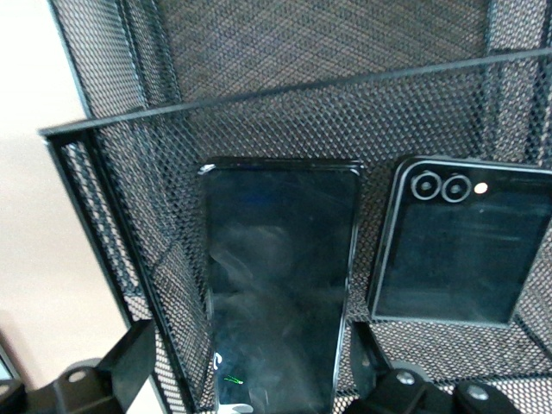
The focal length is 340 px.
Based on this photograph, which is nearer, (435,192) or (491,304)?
(435,192)

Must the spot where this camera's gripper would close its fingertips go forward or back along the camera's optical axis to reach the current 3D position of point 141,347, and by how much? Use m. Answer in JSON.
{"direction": "back", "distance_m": 0.028}

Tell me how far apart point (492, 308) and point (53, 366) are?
17.15 inches

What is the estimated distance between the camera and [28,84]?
26.0 cm

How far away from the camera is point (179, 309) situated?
213 mm

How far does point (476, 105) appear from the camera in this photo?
261 millimetres

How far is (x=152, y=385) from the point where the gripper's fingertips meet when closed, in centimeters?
6.3

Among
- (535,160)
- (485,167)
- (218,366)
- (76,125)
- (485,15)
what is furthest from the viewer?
(485,15)

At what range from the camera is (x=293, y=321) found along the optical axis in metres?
0.172

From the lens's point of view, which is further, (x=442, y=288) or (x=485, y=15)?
(x=485, y=15)

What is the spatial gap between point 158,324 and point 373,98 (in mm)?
221

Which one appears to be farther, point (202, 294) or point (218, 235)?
point (202, 294)

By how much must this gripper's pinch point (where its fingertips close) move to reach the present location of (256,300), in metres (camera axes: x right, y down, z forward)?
(0.000, -0.014, 0.003)

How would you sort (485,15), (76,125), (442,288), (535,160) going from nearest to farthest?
(76,125), (442,288), (535,160), (485,15)

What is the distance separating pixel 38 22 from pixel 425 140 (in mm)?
309

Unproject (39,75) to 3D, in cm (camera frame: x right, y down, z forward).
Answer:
(-18.5, -10.3, 25.7)

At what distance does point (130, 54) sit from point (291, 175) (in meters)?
0.125

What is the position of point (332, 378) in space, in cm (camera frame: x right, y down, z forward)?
(3.1, 9.5, 18.6)

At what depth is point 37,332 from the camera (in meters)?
0.355

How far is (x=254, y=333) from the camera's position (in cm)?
17.5

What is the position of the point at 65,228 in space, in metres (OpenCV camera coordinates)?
(-0.197, 0.018, 0.307)

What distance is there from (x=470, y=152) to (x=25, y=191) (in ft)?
1.265

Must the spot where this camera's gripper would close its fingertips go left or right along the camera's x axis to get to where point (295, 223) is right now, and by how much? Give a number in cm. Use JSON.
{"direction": "right", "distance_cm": 1.9}

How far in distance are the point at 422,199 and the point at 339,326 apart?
0.077 metres

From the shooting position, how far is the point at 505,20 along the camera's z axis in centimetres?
22.7

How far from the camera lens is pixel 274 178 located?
0.142m

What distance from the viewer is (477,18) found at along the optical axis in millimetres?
240
